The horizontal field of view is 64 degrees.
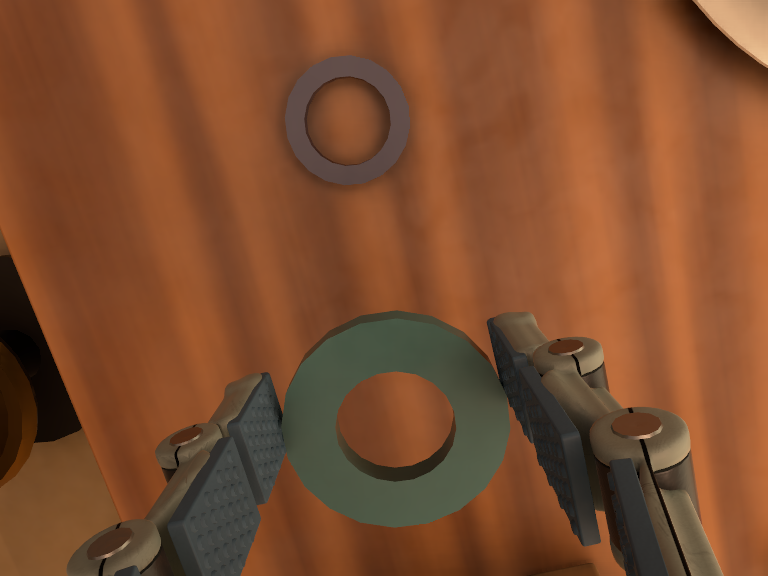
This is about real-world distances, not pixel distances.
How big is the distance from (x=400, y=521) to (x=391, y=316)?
0.216ft

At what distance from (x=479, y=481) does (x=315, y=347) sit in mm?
65

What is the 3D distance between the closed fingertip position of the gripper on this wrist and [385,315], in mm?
28

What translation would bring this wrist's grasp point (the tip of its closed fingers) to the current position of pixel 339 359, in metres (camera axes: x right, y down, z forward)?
(-0.013, -0.013, 0.009)

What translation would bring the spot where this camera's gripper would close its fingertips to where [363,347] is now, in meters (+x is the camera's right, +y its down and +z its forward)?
(-0.006, -0.016, 0.009)

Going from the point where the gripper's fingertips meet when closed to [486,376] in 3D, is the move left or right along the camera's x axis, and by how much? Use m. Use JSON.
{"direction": "right", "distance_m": 0.029}

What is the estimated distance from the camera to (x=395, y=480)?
0.614 ft

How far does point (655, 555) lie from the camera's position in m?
0.08

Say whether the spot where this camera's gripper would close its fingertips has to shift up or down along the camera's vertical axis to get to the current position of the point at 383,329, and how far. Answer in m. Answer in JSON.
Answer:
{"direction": "up", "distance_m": 0.022}

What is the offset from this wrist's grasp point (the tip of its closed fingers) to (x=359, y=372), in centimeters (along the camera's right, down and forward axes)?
(-0.8, -0.9, 1.0)

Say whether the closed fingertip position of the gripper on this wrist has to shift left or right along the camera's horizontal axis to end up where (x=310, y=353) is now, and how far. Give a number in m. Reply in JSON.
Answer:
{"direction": "left", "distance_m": 0.022}

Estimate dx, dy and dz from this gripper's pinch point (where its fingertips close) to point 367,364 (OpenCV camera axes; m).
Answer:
(-0.005, -0.011, 0.010)

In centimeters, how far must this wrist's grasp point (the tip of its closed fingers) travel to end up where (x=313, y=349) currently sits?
2.9

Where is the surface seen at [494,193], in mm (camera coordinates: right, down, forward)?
(48, -41, 268)

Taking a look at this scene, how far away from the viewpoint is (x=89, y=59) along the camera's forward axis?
0.26m

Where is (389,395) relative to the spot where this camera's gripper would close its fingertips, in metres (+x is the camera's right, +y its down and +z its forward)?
(0.002, 0.018, 0.126)

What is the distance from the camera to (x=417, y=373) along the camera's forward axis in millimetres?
177

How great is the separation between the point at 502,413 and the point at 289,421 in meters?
0.06

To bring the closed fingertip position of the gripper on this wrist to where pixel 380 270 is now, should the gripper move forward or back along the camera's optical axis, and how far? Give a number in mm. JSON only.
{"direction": "forward", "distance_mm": 111}

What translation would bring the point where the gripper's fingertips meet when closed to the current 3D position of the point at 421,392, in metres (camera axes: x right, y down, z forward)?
(0.017, 0.017, 0.125)
